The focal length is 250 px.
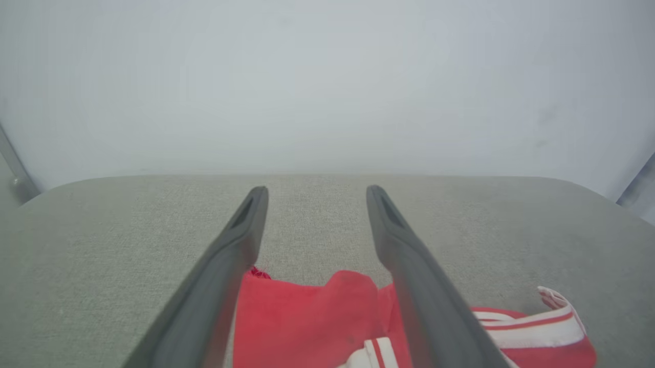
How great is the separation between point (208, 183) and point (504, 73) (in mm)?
714

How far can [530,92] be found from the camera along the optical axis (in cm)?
63.0

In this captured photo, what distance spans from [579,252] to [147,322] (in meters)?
0.521

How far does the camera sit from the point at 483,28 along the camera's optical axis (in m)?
0.545

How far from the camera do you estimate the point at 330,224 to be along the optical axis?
1.105 feet

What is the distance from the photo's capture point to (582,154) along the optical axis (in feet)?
2.432

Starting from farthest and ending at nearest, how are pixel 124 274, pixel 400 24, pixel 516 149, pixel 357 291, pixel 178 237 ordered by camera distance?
1. pixel 516 149
2. pixel 400 24
3. pixel 178 237
4. pixel 124 274
5. pixel 357 291

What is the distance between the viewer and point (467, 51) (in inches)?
22.25

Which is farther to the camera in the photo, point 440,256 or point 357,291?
point 440,256

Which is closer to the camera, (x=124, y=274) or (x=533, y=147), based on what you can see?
(x=124, y=274)

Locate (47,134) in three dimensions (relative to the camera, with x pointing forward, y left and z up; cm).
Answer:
(55.5, 65.2, 9.7)

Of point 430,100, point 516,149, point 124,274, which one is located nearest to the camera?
point 124,274

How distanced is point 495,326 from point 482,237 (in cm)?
16.2

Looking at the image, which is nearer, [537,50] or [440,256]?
[440,256]

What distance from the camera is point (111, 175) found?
2.036ft

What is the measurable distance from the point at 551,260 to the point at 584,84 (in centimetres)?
63.0

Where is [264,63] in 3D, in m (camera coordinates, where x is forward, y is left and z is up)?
(0.532, 0.130, 0.240)

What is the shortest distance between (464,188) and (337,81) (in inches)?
13.72

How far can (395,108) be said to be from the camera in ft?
2.008

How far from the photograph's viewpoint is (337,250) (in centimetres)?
29.8

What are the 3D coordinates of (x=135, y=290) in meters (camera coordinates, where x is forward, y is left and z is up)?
(0.237, 0.185, -0.112)

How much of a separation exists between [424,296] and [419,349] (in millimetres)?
12

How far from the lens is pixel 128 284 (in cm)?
24.1
